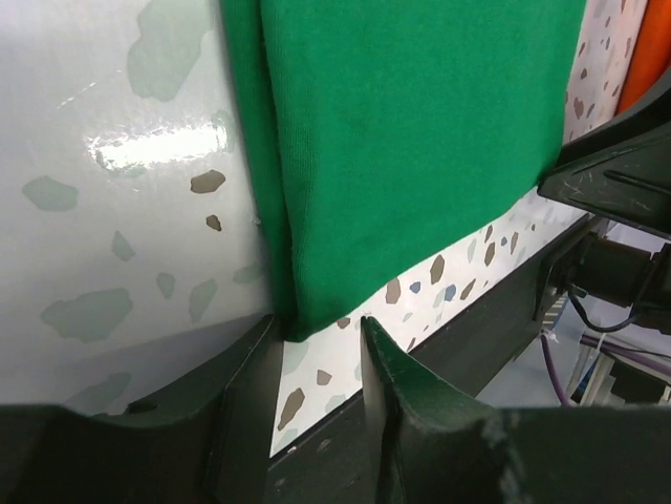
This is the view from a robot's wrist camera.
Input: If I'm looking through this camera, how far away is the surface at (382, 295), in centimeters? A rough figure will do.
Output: Approximately 20 cm
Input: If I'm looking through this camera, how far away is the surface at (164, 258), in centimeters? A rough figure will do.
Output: Approximately 11 cm
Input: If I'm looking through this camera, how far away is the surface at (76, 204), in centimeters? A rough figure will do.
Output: Approximately 9 cm
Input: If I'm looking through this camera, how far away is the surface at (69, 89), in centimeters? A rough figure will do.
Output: Approximately 8 cm
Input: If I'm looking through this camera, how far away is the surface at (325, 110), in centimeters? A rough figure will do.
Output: Approximately 12 cm
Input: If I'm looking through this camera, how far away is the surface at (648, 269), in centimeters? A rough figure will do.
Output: Approximately 38 cm
